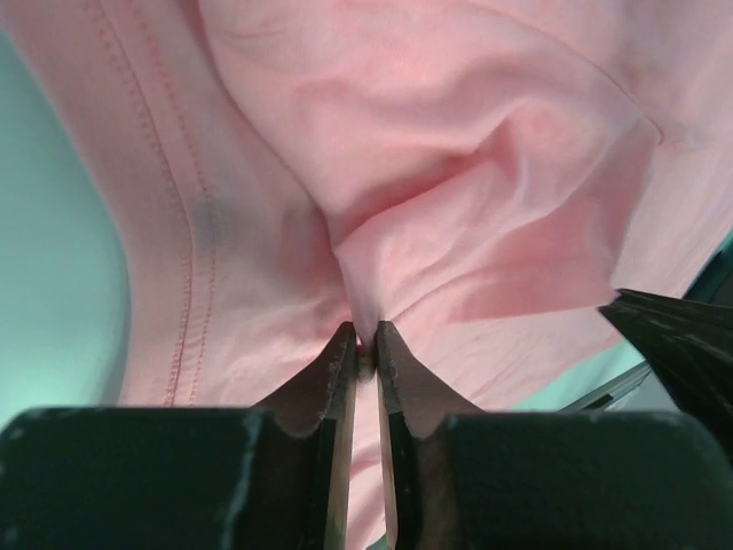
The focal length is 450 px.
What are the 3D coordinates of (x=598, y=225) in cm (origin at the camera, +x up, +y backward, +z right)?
(3.0, -25.2, 12.9)

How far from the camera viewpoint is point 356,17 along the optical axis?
10.3 cm

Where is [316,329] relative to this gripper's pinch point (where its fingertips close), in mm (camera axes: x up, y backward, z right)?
(-1, -14, -18)

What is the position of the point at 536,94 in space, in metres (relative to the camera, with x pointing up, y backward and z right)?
(0.067, -0.161, 0.060)

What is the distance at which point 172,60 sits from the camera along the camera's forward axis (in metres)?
0.088

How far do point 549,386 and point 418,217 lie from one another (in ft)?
1.142

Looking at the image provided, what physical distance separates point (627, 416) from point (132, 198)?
4.11 inches

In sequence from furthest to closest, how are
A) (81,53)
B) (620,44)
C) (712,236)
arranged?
1. (712,236)
2. (620,44)
3. (81,53)

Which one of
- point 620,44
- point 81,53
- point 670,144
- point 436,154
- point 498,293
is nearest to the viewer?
point 81,53

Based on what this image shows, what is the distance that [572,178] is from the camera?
208 mm

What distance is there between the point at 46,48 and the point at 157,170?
0.029m

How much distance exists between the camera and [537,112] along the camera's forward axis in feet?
0.557

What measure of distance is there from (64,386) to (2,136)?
71mm

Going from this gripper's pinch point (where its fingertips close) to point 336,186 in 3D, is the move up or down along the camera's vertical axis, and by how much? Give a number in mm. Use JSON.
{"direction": "up", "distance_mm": 45}

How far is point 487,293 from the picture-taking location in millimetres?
219

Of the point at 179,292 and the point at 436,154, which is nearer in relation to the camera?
the point at 179,292

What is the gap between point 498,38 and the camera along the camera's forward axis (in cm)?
13.6

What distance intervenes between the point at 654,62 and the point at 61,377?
0.861 ft

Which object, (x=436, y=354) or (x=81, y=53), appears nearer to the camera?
(x=81, y=53)

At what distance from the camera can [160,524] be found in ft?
0.097

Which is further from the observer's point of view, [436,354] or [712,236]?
[712,236]

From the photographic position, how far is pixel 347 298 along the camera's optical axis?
0.162m

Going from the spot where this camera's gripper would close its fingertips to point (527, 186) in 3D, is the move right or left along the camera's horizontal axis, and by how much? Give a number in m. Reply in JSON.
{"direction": "right", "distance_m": 0.066}

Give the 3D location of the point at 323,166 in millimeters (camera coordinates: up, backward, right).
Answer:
(31, -124, -13)

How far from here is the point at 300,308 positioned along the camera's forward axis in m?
0.154

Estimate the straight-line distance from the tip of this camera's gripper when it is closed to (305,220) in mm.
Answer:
42

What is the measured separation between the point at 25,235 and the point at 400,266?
10.6 centimetres
